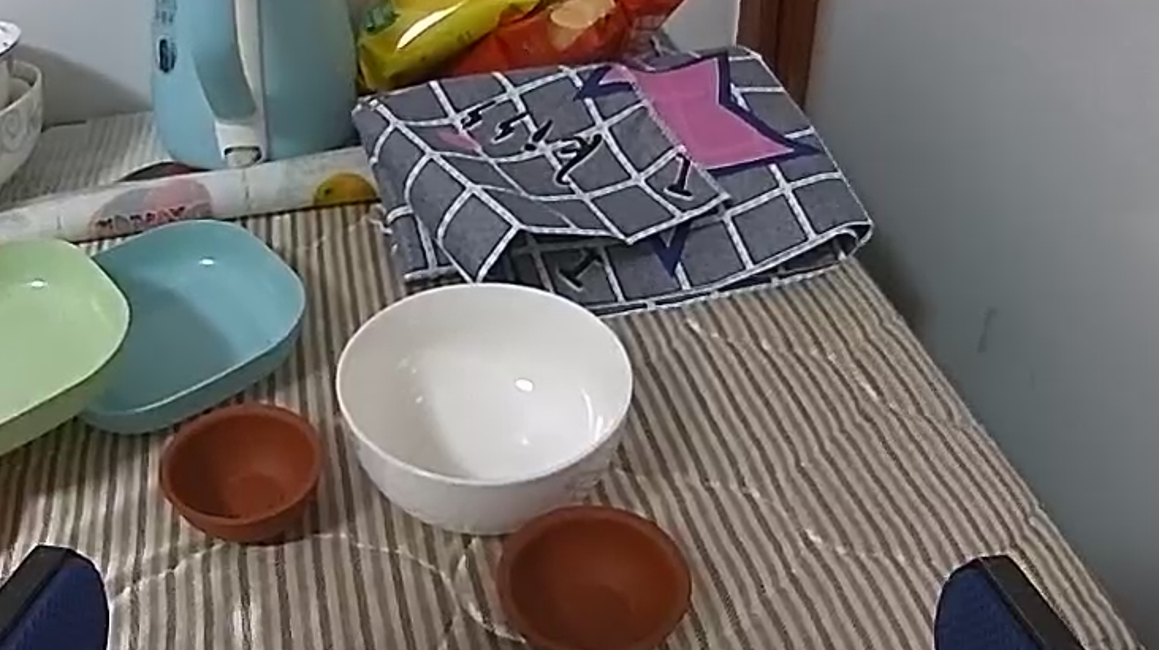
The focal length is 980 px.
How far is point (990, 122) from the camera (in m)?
0.59
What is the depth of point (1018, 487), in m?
0.42
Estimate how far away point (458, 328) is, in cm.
44.9
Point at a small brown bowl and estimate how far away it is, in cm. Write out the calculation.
Pixel: (596, 582)
Edges: (497, 585), (691, 585)
Size in the image = 691 - 497 = 194 px
Actual size: about 7.3 cm
Depth = focal length * actual size / size in the image = 980 * 7.3 / 194 = 36.9 cm
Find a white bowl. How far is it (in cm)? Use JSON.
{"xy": [482, 404], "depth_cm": 44.2}
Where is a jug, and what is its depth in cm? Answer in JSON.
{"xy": [252, 40], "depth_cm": 57.9}
